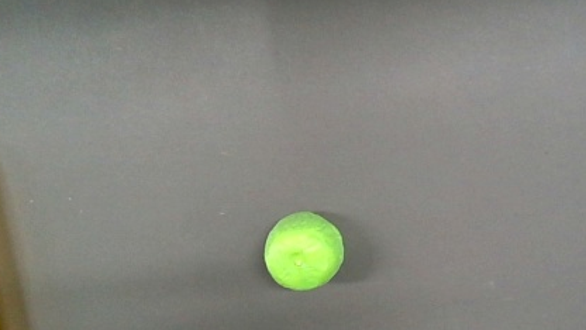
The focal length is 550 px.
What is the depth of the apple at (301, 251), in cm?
52.9
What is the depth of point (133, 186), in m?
0.572
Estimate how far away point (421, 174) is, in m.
0.560
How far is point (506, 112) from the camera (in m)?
0.547
